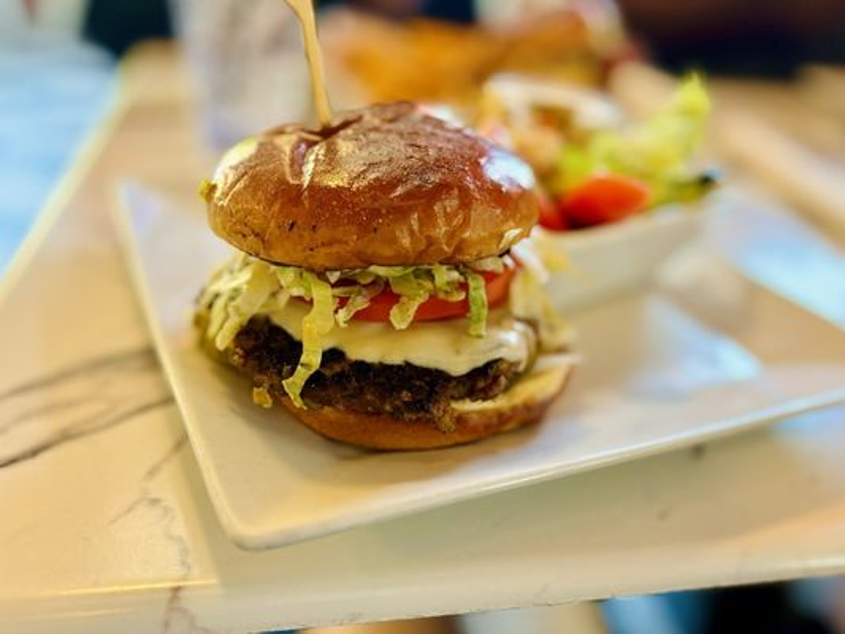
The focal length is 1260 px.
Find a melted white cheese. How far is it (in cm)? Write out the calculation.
Pixel: (424, 339)
Endpoints: (268, 314), (535, 349)
Span in pixels = sqrt((535 - 268)^2 + (349 - 314)^2) = 269 px
Real span ≈ 8.9 cm
Depth = focal length * real span / span in pixels = 1260 * 8.9 / 269 = 41.7 cm
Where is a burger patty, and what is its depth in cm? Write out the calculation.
Pixel: (362, 378)
Endpoints: (229, 355), (498, 393)
Span in pixels = sqrt((498 - 229)^2 + (393 - 355)^2) = 272 px
Real span ≈ 9.0 cm
Depth = focal length * real span / span in pixels = 1260 * 9.0 / 272 = 41.7 cm
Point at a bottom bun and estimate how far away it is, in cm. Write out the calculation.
Pixel: (465, 412)
Endpoints: (303, 422), (563, 387)
Span in pixels = sqrt((563 - 303)^2 + (422 - 387)^2) = 262 px
Real span ≈ 8.7 cm
Depth = focal length * real span / span in pixels = 1260 * 8.7 / 262 = 41.8 cm
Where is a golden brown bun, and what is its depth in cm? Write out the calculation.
Pixel: (371, 192)
Endpoints: (203, 192), (530, 192)
Span in pixels = 530 - 203 = 327 px
Real span ≈ 10.5 cm
Depth = focal length * real span / span in pixels = 1260 * 10.5 / 327 = 40.5 cm
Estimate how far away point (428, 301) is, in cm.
41.8
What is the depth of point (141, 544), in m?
0.38
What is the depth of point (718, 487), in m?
0.42
